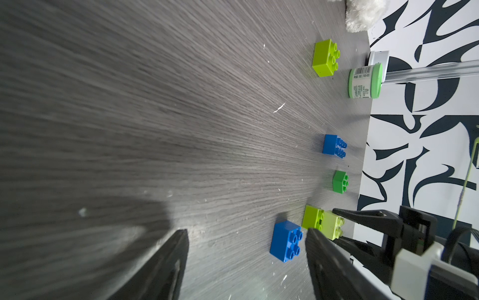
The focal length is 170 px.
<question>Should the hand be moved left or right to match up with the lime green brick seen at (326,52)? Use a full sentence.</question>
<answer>Relative to the end effector, the lime green brick seen at (326,52) falls on the right.</answer>
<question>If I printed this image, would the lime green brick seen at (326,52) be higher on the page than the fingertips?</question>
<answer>Yes.</answer>
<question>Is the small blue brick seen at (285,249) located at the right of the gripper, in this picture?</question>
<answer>Yes</answer>
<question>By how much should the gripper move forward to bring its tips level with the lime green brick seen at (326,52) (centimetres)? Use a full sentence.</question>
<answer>Counting only the direction the gripper points, the lime green brick seen at (326,52) is ahead of the jaw tips by 17.4 cm.</answer>
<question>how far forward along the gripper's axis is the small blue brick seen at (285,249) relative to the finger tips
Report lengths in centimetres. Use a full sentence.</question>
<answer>The small blue brick seen at (285,249) lies ahead of the gripper tips, along the gripper axis, by 5.0 cm.</answer>
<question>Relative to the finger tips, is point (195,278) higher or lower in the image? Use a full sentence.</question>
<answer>In the image, point (195,278) appears lower than the finger tips.</answer>
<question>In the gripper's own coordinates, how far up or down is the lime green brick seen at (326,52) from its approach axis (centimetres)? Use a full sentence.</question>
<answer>The up/down offset of the lime green brick seen at (326,52) from the tool axis, in the tool frame, is 8.9 cm up.</answer>
